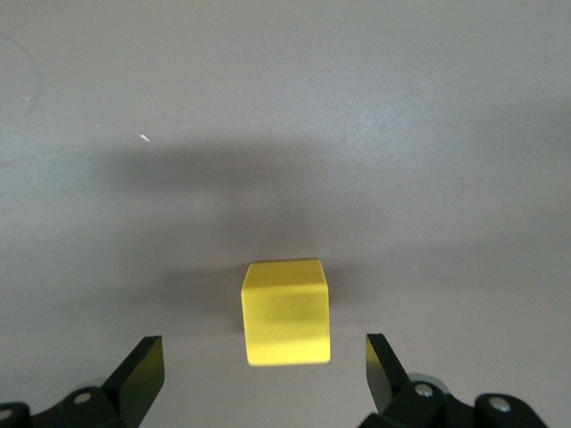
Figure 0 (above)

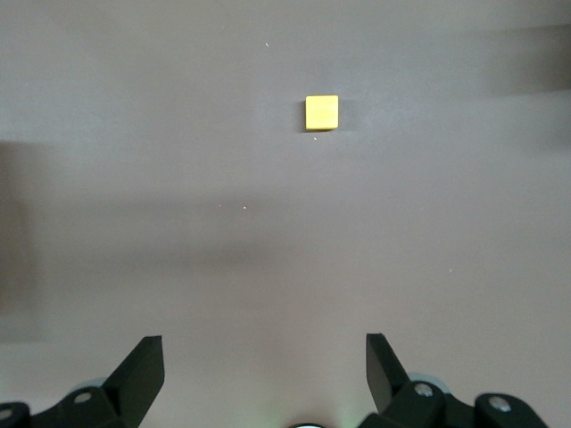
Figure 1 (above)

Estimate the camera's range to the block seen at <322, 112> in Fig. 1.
Looks like 54.1 cm.
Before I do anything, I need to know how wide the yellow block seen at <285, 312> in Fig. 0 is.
5.0 cm, roughly.
